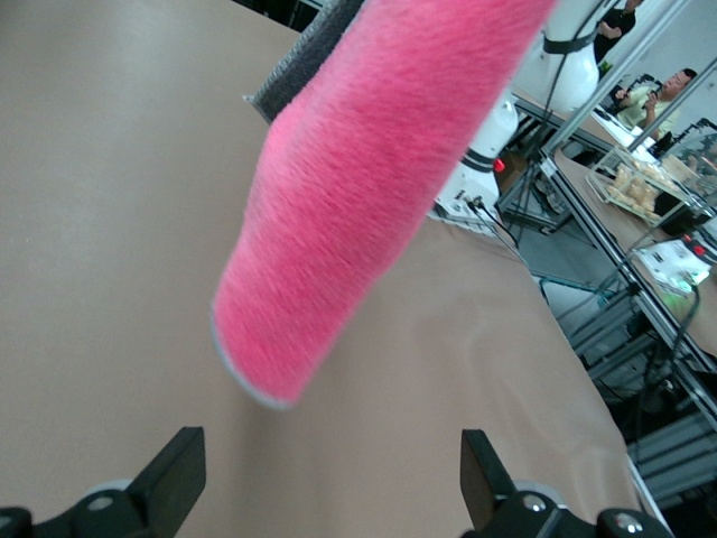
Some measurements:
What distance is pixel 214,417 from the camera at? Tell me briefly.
It's roughly 45.8 centimeters from the lens.
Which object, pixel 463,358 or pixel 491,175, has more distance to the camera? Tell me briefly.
I'd go with pixel 491,175.
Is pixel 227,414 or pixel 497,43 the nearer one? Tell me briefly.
Pixel 497,43 is nearer.
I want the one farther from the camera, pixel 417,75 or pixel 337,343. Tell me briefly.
Pixel 337,343 is farther.
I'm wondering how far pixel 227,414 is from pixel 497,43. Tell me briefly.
roughly 42.3 centimeters
